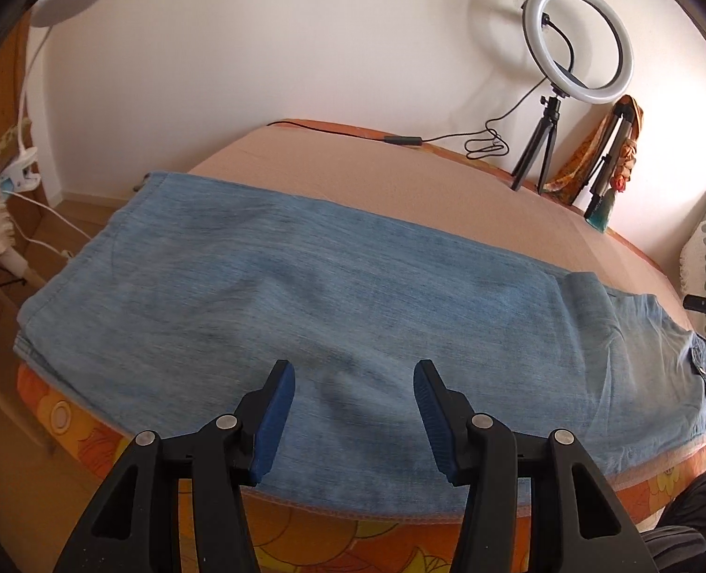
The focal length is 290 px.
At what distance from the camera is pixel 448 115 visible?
47.1cm

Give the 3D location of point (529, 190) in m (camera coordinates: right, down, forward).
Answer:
(0.335, -0.186, 0.459)

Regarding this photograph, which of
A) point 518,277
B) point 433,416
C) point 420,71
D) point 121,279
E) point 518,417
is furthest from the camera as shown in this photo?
point 420,71

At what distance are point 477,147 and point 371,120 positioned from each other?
0.723 feet

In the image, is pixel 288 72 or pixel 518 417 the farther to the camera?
pixel 288 72

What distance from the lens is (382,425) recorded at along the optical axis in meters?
0.122

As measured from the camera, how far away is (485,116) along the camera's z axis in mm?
453

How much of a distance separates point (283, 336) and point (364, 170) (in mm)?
273

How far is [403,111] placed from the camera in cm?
48.5

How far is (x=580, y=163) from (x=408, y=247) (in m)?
0.519

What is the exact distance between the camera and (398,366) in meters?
0.151

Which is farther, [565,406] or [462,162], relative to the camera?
[462,162]

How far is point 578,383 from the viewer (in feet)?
0.513

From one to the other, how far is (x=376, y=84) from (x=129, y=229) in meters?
0.487

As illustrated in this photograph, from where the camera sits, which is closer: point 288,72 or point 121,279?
point 121,279

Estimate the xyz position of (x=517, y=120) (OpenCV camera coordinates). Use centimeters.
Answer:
(32.5, -33.2, 43.9)

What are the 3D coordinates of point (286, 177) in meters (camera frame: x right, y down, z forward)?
(-0.074, -0.121, 0.302)

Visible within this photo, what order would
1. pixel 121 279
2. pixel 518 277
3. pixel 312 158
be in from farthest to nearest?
pixel 312 158, pixel 518 277, pixel 121 279

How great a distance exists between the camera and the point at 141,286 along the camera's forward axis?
0.157m

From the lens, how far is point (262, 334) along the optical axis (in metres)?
0.144

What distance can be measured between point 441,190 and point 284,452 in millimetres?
341

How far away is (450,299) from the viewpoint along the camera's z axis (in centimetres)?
19.4

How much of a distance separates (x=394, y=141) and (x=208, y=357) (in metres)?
0.455
